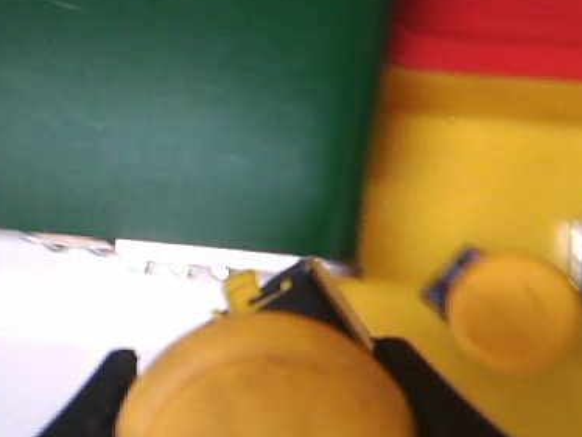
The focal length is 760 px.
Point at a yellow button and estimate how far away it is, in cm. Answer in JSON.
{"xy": [515, 310], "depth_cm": 23.1}
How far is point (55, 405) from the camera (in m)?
0.322
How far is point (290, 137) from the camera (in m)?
0.251
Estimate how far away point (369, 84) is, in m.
0.251
